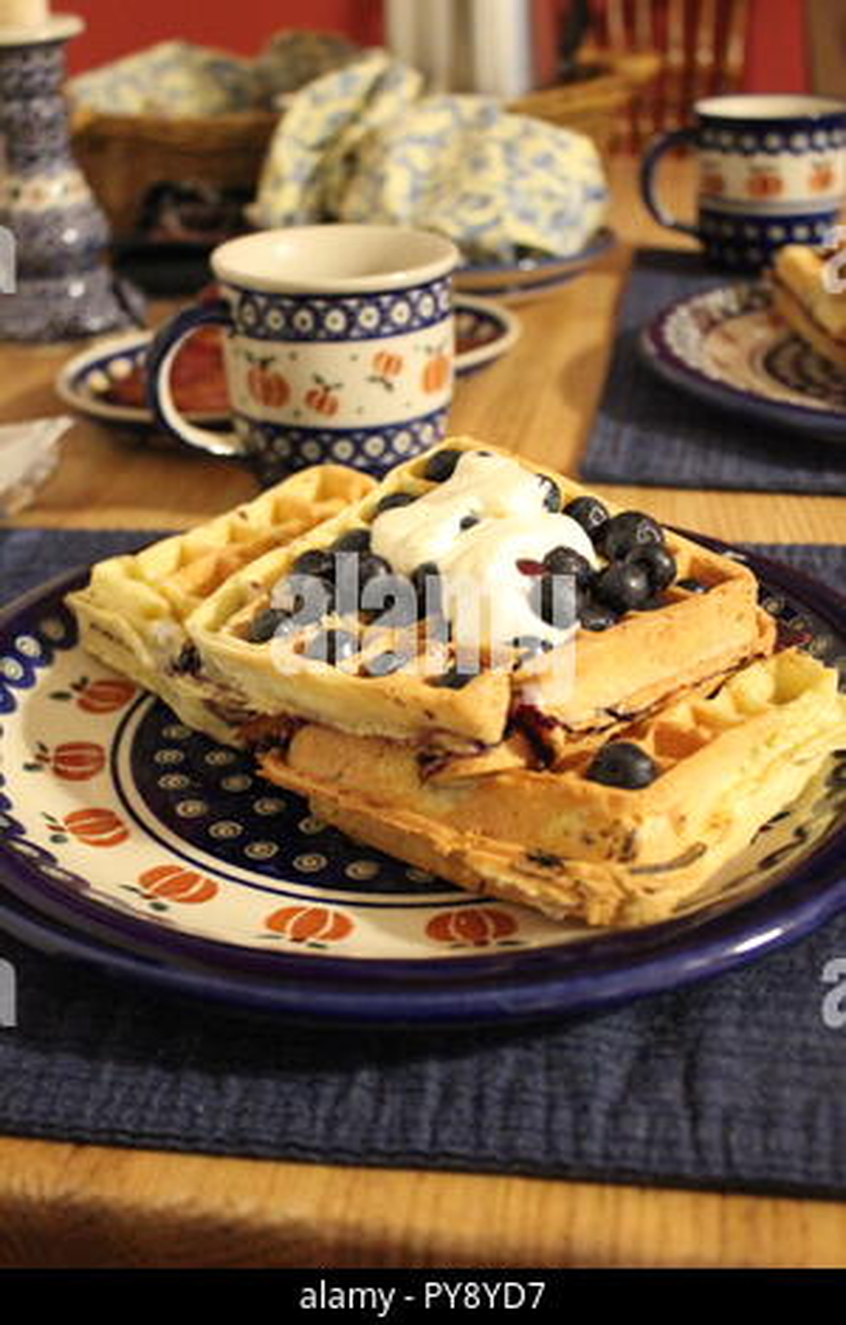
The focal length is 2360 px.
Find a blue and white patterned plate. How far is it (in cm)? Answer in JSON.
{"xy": [131, 348], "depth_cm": 98.6}
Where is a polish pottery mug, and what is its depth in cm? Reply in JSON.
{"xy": [322, 348], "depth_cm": 83.8}
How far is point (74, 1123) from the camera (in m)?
0.608
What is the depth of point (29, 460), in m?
0.897
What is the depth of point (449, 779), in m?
0.654
